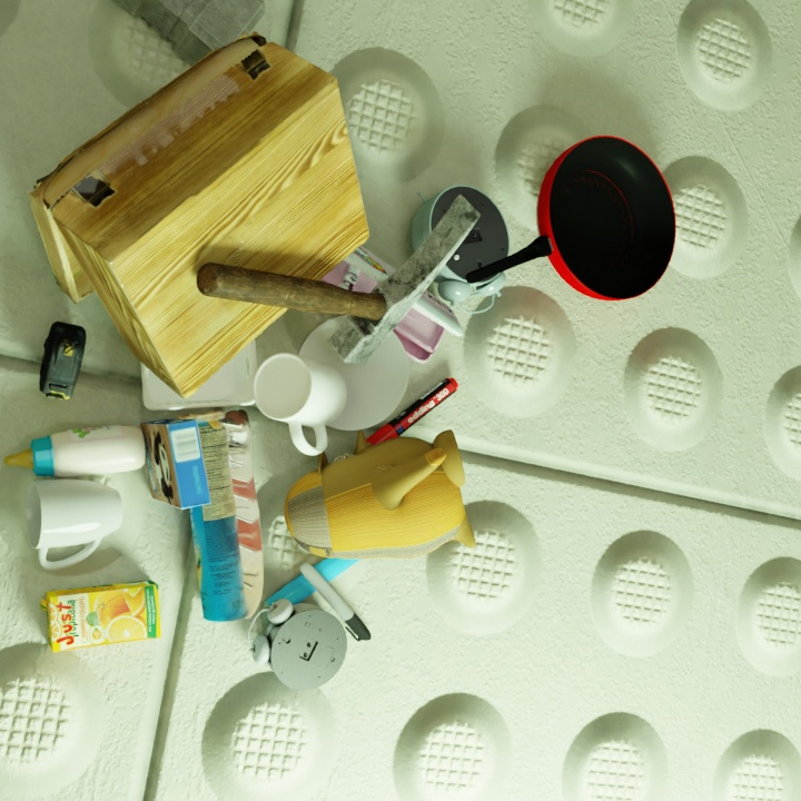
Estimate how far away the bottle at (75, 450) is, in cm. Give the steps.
Edges: (4, 461), (145, 446)
Physical span across the line of sight ≈ 15.2 cm
Apparent span = √((145 - 4)² + (461 - 446)²) = 142 px
Focal length ≈ 1020 px
Depth = focal length × physical span / apparent span = 1020 × 15.2 / 142 = 109.2 cm
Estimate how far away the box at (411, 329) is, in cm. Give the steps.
Edges: (344, 259), (440, 342)
Physical span across the line of sight ≈ 14.8 cm
Apparent span = √((440 - 344)² + (342 - 259)²) = 127 px
Depth = focal length × physical span / apparent span = 1020 × 14.8 / 127 = 118.9 cm
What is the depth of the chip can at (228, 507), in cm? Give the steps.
Edges: (213, 413), (234, 621)
Physical span across the line of sight ≈ 23.2 cm
Apparent span = √((234 - 213)² + (621 - 413)²) = 209 px
Depth = focal length × physical span / apparent span = 1020 × 23.2 / 209 = 113.2 cm
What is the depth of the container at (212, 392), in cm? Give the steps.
Edges: (141, 381), (256, 374)
Physical span across the line of sight ≈ 12.8 cm
Apparent span = √((256 - 141)² + (381 - 374)²) = 115 px
Depth = focal length × physical span / apparent span = 1020 × 12.8 / 115 = 113.5 cm
